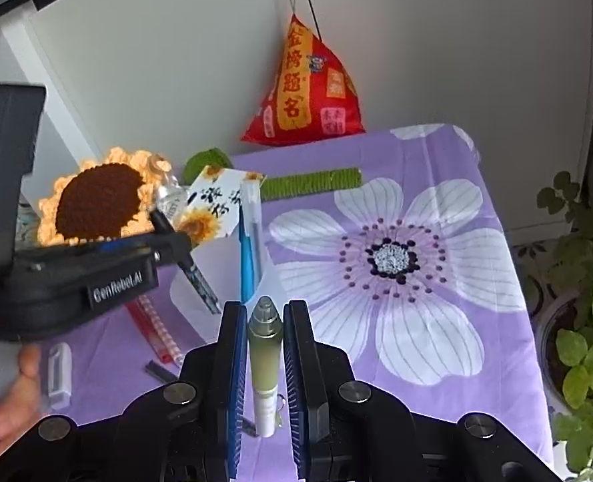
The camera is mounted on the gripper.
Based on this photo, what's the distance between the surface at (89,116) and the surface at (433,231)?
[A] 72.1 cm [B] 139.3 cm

[A]

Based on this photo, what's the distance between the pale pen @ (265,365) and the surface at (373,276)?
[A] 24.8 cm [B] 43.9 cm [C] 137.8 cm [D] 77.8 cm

[A]

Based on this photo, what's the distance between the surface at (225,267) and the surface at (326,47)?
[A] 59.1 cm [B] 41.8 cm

[B]

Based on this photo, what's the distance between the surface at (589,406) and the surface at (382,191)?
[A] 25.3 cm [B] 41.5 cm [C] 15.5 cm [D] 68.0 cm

[B]

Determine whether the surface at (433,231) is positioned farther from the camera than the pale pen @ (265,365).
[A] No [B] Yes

[B]

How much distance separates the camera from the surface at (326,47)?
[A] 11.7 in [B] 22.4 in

[B]

